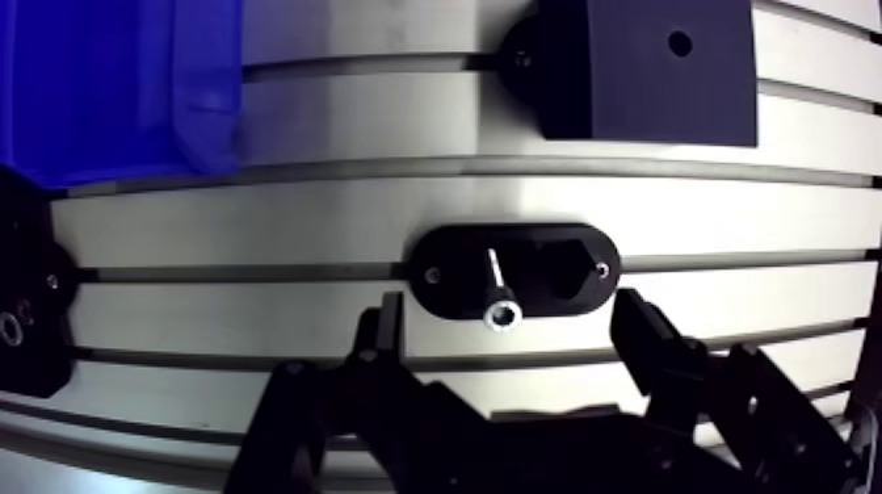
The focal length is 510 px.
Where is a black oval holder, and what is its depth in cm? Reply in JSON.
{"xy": [551, 268], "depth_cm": 23.1}
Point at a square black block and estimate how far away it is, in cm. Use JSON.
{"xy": [650, 72], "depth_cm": 15.9}
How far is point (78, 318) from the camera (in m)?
0.252
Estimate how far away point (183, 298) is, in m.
0.249
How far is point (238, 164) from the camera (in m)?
0.234
